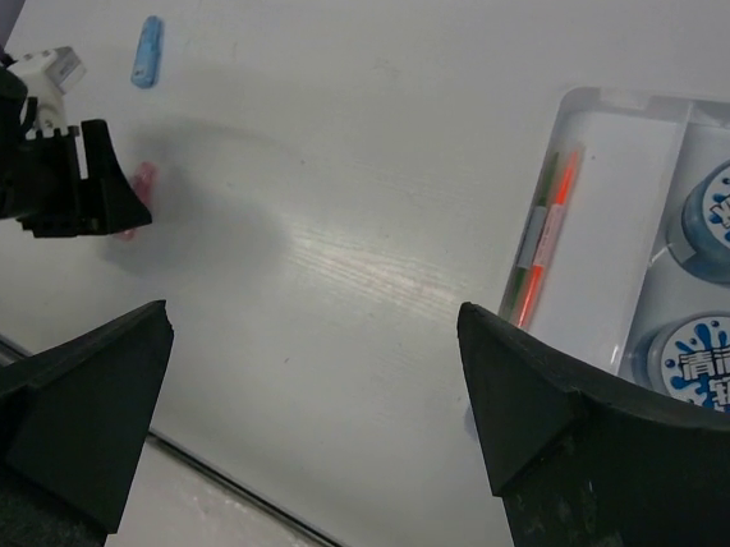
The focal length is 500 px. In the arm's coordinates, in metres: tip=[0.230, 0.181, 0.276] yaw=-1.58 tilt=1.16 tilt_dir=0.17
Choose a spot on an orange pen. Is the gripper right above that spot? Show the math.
Orange pen: at (549, 235)
Where the gripper would land: (454, 355)
Offset right in the image ~ 0.074 m
Offset up in the image ~ 0.086 m
Image right, in the arm's axes = (cos(yaw), sin(yaw)) = (cos(-1.58), sin(-1.58)) = (-0.009, -1.000)
Image up, in the arm's axes = (-sin(yaw), cos(yaw)) = (1.000, -0.009)
Move = offset right * image right + offset up * image up = 0.074 * (-0.009, -1.000) + 0.086 * (1.000, -0.009) = (0.085, -0.075) m
Goal = tip + move = (0.230, 0.181) + (0.085, -0.075) = (0.315, 0.106) m
Length of the move = sqrt(0.085**2 + (-0.075)**2) = 0.113 m
Lined up (within 0.02 m)? 0.113 >= 0.02, so no
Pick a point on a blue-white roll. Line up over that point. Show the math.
Blue-white roll: at (699, 225)
Where the gripper would land: (454, 355)
Offset right in the image ~ 0.152 m
Offset up in the image ~ 0.067 m
Image right, in the arm's axes = (cos(yaw), sin(yaw)) = (cos(-1.58), sin(-1.58)) = (-0.009, -1.000)
Image up, in the arm's axes = (-sin(yaw), cos(yaw)) = (1.000, -0.009)
Move = offset right * image right + offset up * image up = 0.152 * (-0.009, -1.000) + 0.067 * (1.000, -0.009) = (0.066, -0.153) m
Goal = tip + move = (0.230, 0.181) + (0.066, -0.153) = (0.296, 0.028) m
Length of the move = sqrt(0.066**2 + (-0.153)**2) = 0.167 m
Lined up already (within 0.02 m)? 0.167 >= 0.02, so no
